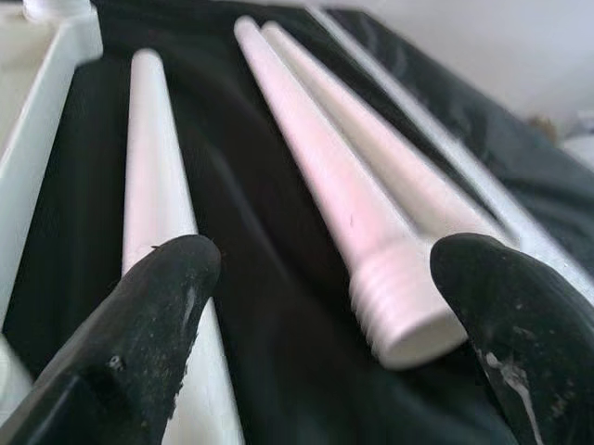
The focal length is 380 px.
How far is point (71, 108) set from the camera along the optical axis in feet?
0.763

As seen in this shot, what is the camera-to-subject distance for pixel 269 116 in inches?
10.40

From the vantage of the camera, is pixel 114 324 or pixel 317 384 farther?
pixel 317 384

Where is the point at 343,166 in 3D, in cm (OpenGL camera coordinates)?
(2.4, 2.6, -19.3)

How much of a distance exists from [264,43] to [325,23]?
0.499ft

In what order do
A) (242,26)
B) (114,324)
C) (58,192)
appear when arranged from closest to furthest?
(114,324) < (58,192) < (242,26)

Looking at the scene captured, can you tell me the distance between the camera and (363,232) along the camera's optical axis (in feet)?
0.516

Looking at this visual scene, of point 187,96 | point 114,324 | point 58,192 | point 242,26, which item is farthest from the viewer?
point 242,26

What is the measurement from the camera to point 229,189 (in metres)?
0.203

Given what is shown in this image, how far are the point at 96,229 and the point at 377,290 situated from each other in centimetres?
12.3

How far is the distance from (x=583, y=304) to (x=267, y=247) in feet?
0.426

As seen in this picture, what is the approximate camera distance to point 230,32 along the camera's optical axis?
390 millimetres

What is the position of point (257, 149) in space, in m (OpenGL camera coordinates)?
(-0.024, 0.042, -0.234)

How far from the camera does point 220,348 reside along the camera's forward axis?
131 mm

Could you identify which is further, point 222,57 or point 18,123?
point 222,57

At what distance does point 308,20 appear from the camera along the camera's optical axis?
0.445 m

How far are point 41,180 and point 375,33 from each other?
398 mm

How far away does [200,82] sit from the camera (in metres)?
0.289

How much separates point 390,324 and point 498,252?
0.052m

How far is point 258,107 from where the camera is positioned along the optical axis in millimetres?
272

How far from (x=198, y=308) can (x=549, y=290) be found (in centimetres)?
6.7

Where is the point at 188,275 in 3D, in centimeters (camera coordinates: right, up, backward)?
(-2.3, -1.2, -8.0)
